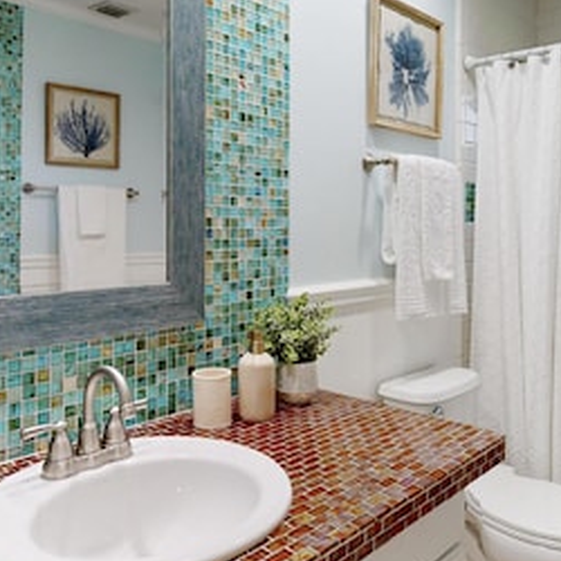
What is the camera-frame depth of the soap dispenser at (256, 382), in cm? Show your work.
Edges: (256, 329), (256, 423)
Actual span across the view: about 20.6 cm
Span in pixels = 423 - 329 = 94 px
Focal length: about 630 px
Distance from the camera = focal length * actual span / span in pixels = 630 * 20.6 / 94 = 138.1 cm
